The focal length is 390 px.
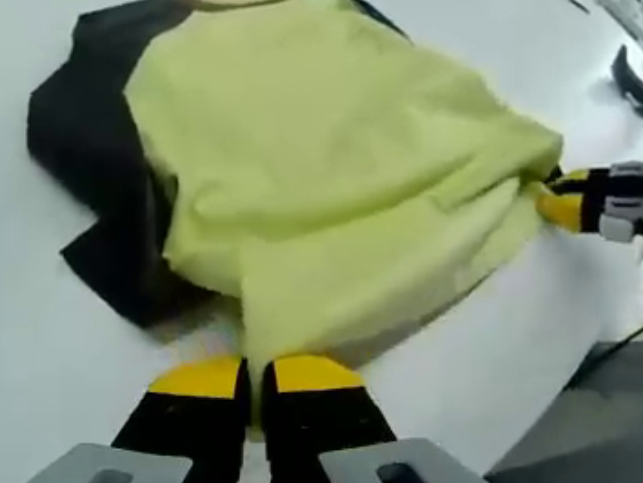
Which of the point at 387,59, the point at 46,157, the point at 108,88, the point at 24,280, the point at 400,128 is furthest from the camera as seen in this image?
the point at 387,59

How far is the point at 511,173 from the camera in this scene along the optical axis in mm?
277

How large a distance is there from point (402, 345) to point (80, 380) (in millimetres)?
174

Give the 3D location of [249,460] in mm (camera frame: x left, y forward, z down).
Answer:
(29, 166, 109)

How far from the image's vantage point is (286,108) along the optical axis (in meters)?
0.260

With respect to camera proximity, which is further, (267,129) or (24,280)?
(267,129)

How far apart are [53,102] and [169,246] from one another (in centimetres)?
13.0

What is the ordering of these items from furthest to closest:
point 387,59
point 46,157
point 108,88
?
point 387,59
point 108,88
point 46,157

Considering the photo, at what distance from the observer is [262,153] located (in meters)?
0.233

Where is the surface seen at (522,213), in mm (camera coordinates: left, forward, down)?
(-171, 295, -17)

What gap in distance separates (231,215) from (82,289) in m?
0.090

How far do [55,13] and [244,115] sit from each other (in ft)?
0.758

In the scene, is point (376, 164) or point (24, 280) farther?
point (376, 164)

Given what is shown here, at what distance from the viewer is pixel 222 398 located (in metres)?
0.087

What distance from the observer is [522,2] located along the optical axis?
0.621m

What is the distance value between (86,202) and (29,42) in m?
0.188

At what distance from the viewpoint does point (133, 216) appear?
17.8cm

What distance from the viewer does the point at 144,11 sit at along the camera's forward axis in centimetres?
26.7

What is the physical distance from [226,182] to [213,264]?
0.055 meters

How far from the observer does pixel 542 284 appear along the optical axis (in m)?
0.275

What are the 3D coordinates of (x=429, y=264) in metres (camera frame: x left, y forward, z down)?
(-0.055, 0.190, 0.012)

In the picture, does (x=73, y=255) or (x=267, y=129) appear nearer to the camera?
(x=73, y=255)

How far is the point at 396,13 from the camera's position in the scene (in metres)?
0.397
